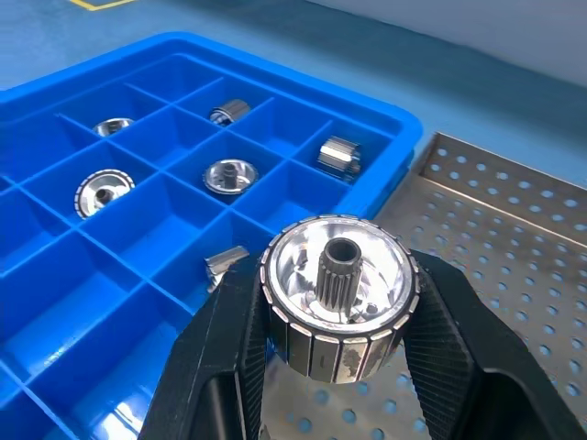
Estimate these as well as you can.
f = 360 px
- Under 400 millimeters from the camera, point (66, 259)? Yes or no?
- Yes.
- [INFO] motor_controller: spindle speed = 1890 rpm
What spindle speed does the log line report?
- The log line reports a spindle speed of 1890 rpm.
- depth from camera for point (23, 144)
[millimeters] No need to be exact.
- About 237 millimeters.
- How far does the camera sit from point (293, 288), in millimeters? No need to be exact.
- About 81 millimeters.
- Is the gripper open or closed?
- The gripper is closed around a round metal part.
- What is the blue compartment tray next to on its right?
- A perforated metal tray
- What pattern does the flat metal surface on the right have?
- It is covered with rows of small round holes.
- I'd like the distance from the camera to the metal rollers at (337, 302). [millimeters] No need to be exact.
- About 77 millimeters.
